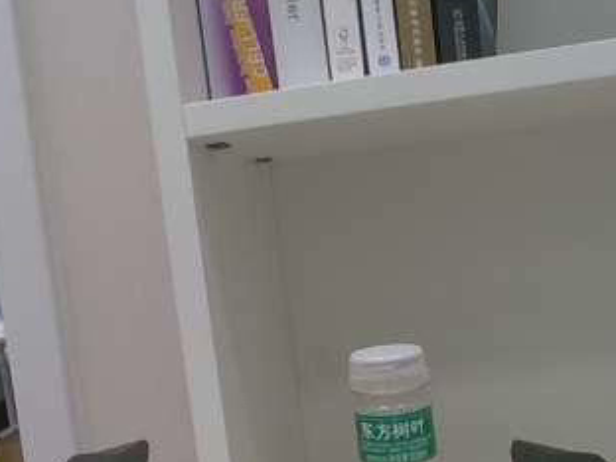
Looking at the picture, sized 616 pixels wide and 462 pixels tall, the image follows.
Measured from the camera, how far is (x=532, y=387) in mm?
632

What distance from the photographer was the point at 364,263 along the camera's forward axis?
64.7cm

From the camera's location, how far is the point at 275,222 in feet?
2.123

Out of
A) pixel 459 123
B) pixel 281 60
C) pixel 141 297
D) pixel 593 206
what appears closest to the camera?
pixel 281 60

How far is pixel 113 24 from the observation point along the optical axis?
67.6 centimetres

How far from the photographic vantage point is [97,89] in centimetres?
68.0

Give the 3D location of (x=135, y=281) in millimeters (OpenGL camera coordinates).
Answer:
(-152, -45, -680)

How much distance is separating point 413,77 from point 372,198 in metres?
0.249

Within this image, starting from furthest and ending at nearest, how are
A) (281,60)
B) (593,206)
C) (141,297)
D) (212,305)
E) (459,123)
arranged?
(141,297) > (593,206) > (459,123) > (281,60) > (212,305)

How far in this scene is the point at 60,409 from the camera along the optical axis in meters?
0.684

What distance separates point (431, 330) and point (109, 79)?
13.73 inches

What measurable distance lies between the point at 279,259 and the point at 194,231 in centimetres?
22.5

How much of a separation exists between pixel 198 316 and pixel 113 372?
30.3 cm

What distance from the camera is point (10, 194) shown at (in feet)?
2.247

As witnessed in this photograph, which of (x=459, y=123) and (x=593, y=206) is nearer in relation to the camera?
(x=459, y=123)

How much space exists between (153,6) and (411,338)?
0.350m

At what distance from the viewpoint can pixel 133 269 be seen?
2.231ft

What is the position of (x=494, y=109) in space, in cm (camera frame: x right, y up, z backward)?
(11.0, 7.1, -46.7)

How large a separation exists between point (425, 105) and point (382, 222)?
9.51 inches

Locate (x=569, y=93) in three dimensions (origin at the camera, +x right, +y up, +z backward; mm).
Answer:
(145, 76, -439)

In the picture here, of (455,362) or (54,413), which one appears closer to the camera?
(455,362)

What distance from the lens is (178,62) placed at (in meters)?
0.421
